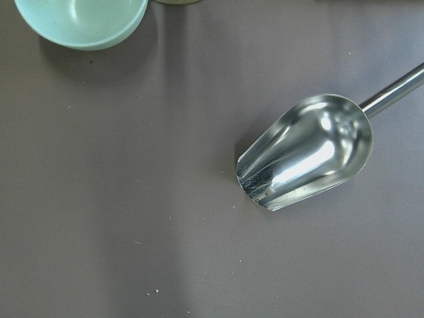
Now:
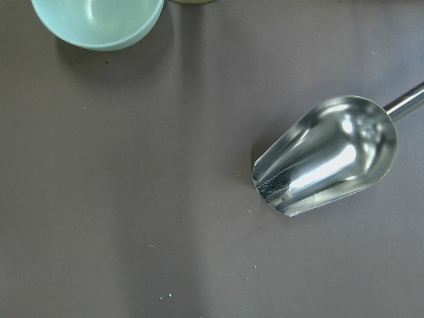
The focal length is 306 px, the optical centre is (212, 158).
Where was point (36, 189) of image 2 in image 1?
[20, 189]
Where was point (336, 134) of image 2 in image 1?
[316, 131]
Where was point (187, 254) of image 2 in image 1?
[173, 249]
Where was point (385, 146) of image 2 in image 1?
[361, 142]
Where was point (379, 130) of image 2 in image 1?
[356, 126]
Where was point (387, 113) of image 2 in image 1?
[362, 111]
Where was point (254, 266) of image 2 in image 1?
[239, 260]
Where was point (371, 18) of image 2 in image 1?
[348, 19]
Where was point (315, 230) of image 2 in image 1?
[297, 223]
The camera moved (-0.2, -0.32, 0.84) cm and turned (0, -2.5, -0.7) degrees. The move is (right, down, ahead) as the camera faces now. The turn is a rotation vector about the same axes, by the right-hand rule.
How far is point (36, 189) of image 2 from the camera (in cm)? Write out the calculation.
Match in image 1: (20, 189)
Lens distortion: small
Without the rotation = (20, 189) rotated by (0, 2.5, 0.7) degrees = (38, 186)
Shift in y = 186 - 189 = -3 px, too small to triangulate
Estimated depth: about 35.3 cm
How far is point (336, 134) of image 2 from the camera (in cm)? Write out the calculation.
Match in image 1: (316, 131)
Lens distortion: small
Without the rotation = (316, 131) rotated by (0, 2.5, 0.7) degrees = (331, 132)
Shift in x = 331 - 336 = -5 px, too small to triangulate
Estimated depth: about 31.7 cm
